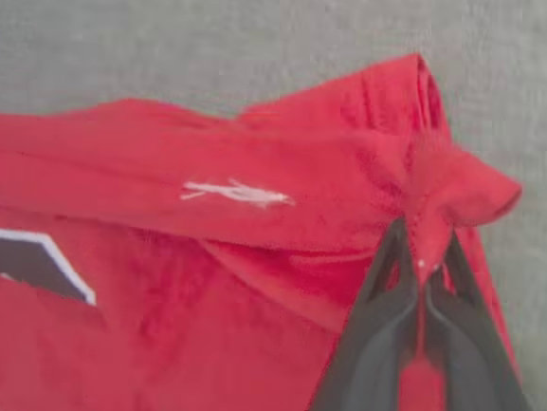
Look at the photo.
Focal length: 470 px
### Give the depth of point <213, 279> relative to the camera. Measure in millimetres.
It's about 172 mm away.

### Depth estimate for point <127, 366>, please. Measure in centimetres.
Somewhere near 18.4 cm.

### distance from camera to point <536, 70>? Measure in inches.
Depth: 5.1 in.

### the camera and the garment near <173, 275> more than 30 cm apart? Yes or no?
no

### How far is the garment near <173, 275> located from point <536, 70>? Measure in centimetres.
The distance is about 14.1 cm.

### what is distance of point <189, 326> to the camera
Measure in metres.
It's about 0.174 m away.

